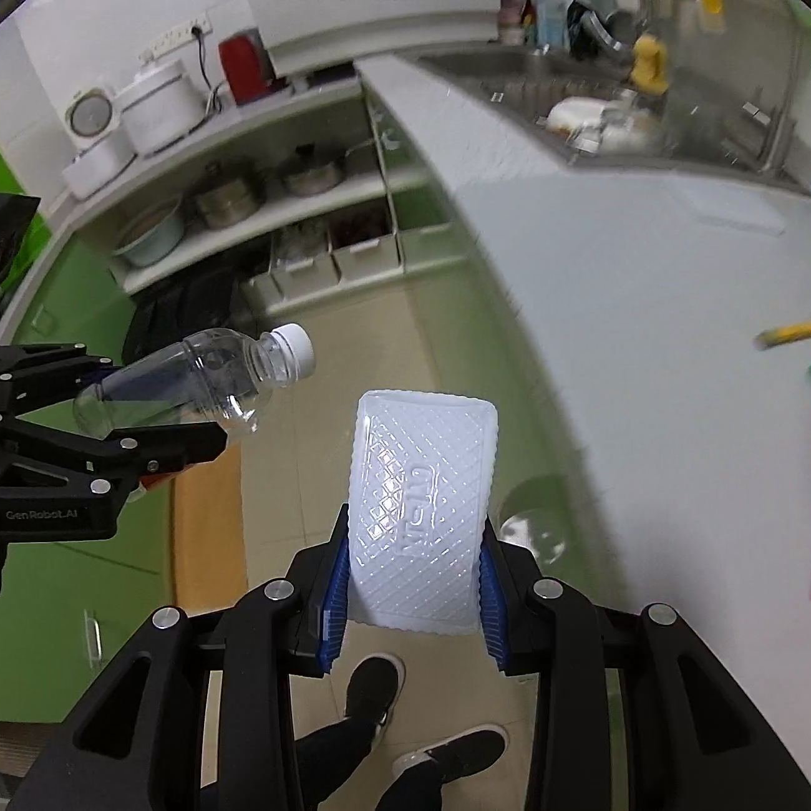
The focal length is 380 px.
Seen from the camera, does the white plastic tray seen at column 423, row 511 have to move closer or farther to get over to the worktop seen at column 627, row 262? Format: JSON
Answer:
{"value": "farther"}
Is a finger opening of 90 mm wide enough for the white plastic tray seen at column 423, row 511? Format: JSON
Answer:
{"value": true}
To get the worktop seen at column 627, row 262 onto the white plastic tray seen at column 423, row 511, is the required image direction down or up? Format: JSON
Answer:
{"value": "down"}
